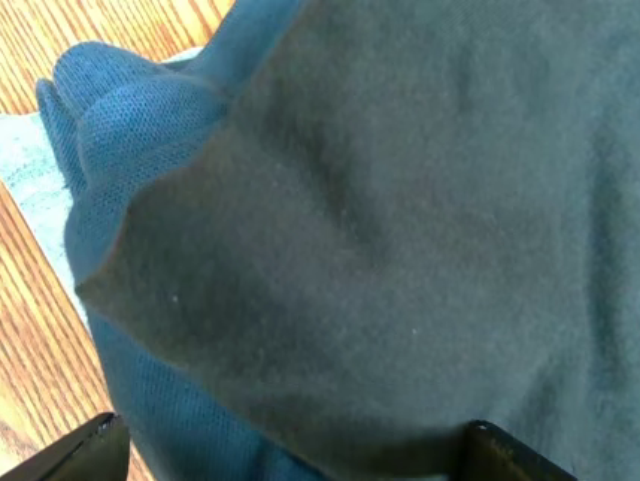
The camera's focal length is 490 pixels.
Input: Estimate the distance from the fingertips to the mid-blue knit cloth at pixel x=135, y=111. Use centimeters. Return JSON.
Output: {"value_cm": 7.9}
